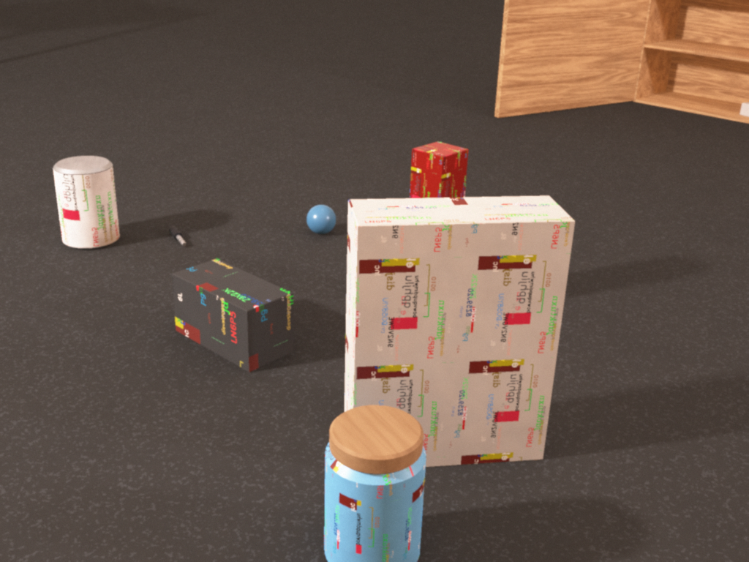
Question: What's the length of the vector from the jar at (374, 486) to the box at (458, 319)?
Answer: 16.5 cm.

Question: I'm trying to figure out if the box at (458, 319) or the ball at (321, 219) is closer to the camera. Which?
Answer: The box.

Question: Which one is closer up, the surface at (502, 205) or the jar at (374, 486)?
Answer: The jar at (374, 486).

